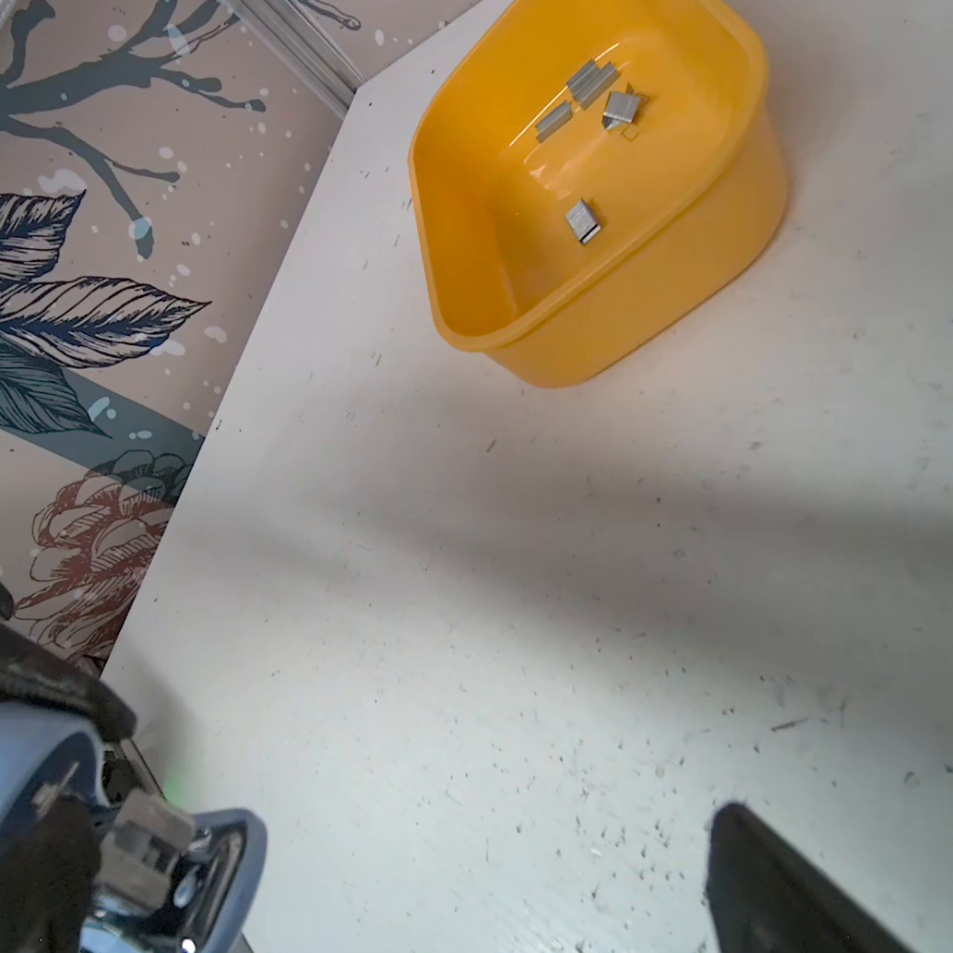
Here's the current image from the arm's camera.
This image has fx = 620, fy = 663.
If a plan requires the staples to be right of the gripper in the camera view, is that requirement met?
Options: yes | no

yes

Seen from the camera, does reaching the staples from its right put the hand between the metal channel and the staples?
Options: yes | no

no

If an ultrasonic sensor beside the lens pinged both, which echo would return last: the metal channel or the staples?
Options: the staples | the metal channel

the staples

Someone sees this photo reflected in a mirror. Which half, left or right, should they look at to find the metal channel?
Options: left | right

right

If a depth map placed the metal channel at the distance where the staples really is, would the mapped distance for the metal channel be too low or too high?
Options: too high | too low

too high

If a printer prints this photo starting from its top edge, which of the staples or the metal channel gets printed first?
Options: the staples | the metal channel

the staples

